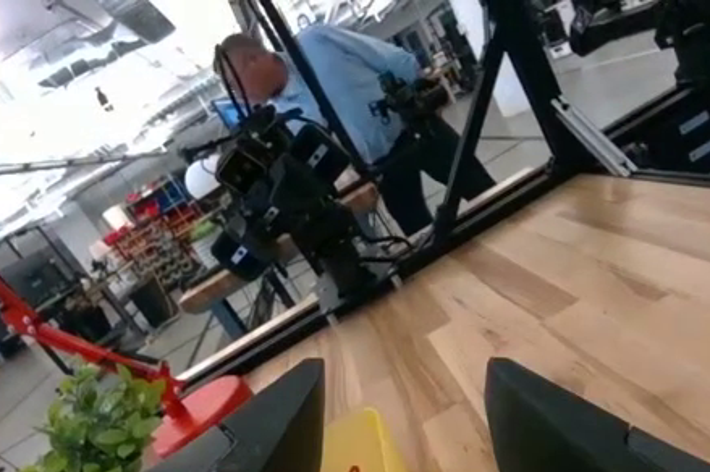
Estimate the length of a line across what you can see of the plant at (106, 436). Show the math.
Actual size ~ 9.4 cm
Edges: (47, 412), (141, 451)
Size in the image = sqrt((141 - 47)**2 + (451 - 412)**2) = 102 px
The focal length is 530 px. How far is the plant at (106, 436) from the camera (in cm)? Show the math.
Distance = focal length * actual size / size in the image = 530 * 9.4 / 102 = 48.8 cm
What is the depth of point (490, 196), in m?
0.806
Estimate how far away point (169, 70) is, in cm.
431.2
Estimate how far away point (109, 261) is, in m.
4.293
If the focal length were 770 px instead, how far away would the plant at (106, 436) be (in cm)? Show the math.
Distance = focal length * actual size / size in the image = 770 * 9.4 / 102 = 71.0 cm
